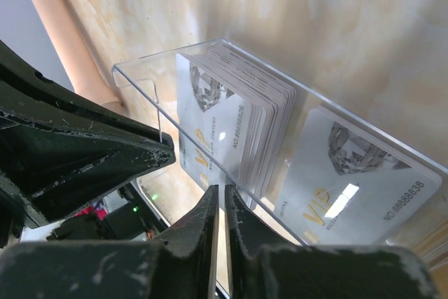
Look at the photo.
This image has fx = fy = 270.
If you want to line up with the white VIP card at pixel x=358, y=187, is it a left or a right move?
The white VIP card at pixel x=358, y=187? right.

